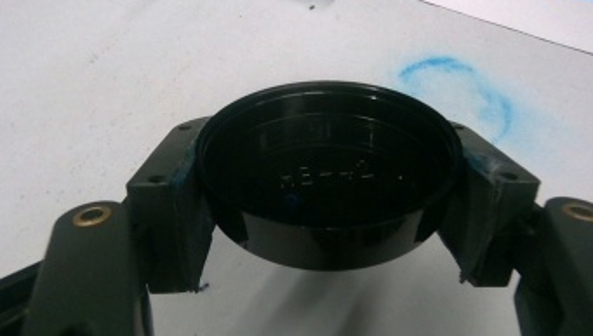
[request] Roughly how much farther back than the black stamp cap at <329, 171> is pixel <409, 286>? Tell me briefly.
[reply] It's 2.7 cm deeper.
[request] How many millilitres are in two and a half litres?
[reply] 2,500 millilitres
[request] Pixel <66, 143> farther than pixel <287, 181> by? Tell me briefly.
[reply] That's about 6.9 cm.
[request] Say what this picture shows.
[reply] A round, shiny black dish-like part is held between two dark gripper jaws over a whitish surface.
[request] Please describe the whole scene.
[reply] A gripper with two dark jaws holds a shallow, round, glossy black piece with raised lettering inside it. Below is a white surface with a few small dark specks. A smudged blue arc marks the surface toward the upper right.
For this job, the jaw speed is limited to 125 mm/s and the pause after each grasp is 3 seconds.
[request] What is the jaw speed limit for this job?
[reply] The jaw speed limit is 125 mm/s.
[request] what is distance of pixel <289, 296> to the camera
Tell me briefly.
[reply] I'd estimate 12.1 cm.
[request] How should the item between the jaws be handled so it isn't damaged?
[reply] Grip it gently and evenly on opposite sides so its rim isn't bent or scratched.
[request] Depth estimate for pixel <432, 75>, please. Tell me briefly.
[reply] Roughly 15.7 cm.
